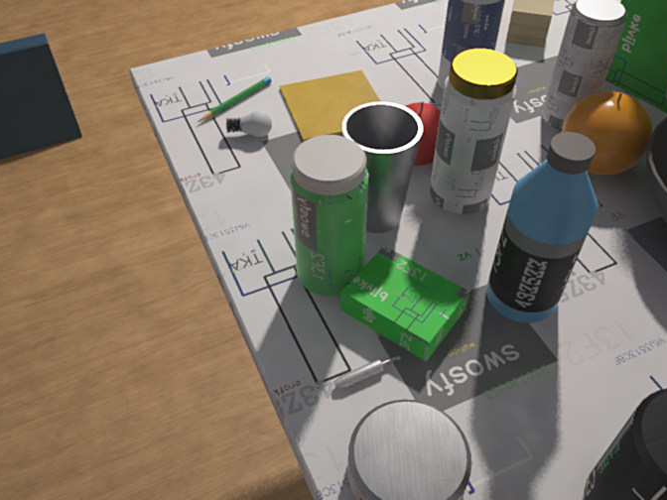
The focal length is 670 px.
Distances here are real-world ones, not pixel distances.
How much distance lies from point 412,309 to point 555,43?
488mm

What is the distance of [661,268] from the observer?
1.998 feet

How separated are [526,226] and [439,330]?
0.11 m

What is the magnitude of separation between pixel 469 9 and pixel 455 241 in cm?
25.5

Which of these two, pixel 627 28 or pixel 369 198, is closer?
pixel 369 198

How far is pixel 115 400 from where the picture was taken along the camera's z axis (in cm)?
121.1

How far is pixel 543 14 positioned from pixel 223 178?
1.458ft

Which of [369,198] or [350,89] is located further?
[350,89]

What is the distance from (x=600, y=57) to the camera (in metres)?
0.66

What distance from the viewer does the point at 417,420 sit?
0.47 meters

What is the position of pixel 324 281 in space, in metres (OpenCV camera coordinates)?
(-0.008, 0.027, 0.567)

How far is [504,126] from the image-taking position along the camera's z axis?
22.79 inches

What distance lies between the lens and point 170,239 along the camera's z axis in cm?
146.7

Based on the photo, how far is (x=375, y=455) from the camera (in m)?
0.46

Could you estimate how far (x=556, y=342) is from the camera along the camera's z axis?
557 millimetres

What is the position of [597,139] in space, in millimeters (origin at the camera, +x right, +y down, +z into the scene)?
(252, -106, 640)

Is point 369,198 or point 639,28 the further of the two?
point 639,28
